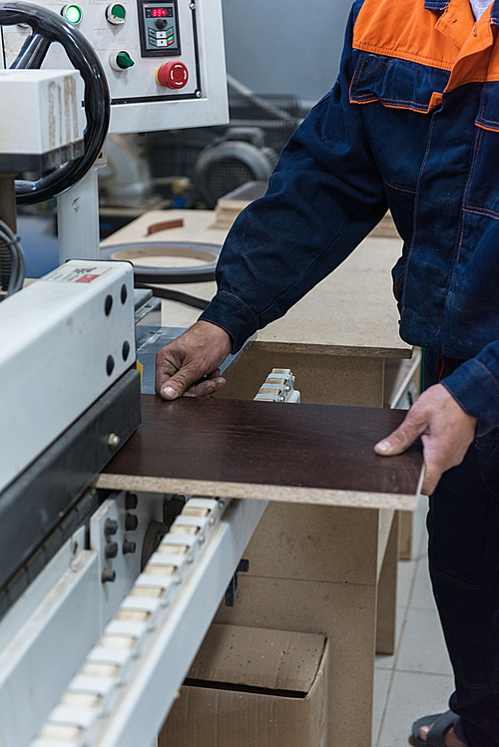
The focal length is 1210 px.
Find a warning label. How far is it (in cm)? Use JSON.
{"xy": [76, 273], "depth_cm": 167.8}
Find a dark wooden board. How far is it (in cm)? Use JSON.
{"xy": [265, 445], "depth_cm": 173.1}
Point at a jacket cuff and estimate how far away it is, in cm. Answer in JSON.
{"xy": [232, 317], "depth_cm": 215.5}
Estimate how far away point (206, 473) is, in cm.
165.2
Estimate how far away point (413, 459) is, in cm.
169.9
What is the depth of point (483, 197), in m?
1.98
